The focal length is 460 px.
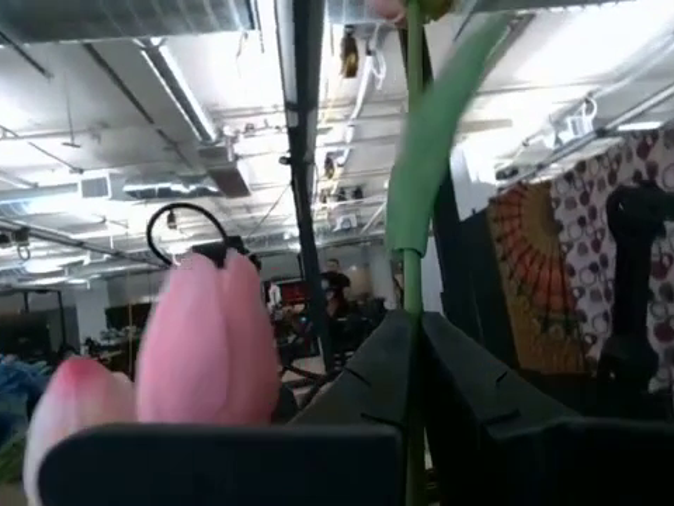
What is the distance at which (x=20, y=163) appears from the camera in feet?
13.40

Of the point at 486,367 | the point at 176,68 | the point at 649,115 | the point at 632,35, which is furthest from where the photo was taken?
the point at 649,115

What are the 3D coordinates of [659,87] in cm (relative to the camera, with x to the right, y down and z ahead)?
(311.1, -159.6, 411.8)

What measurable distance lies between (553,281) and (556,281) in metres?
0.03

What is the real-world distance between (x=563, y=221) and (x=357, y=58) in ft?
6.59

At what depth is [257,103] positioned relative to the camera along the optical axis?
12.482 feet

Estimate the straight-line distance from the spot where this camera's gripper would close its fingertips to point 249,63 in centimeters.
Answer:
349.6

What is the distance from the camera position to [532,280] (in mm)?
3680

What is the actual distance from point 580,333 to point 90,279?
463.5 centimetres

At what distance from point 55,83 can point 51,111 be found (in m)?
0.35

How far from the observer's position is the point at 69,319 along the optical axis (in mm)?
4728

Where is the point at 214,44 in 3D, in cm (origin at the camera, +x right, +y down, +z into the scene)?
(-79.0, -135.7, 303.5)

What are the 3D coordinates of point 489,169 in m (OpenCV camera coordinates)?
(1.705, -0.932, 4.954)

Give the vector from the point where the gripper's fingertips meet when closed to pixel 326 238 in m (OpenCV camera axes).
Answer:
(-0.117, -0.176, 4.771)

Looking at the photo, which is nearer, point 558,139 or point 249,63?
point 249,63

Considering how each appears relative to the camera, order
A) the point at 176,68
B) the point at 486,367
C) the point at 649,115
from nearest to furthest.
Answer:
the point at 486,367 → the point at 176,68 → the point at 649,115

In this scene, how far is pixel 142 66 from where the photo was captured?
3284 mm

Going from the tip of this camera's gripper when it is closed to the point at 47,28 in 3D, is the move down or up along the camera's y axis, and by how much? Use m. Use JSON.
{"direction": "up", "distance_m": 1.092}

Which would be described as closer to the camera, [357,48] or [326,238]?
[357,48]

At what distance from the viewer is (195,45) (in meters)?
3.02

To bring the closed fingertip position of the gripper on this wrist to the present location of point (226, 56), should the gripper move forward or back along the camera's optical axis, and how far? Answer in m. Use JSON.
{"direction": "forward", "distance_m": 3.056}

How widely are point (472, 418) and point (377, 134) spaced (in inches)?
185.61

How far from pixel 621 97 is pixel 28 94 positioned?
16.848 ft

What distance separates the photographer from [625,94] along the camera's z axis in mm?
4313

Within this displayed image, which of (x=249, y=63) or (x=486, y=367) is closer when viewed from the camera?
(x=486, y=367)

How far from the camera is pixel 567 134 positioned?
15.454 feet

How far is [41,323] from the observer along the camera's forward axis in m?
4.63
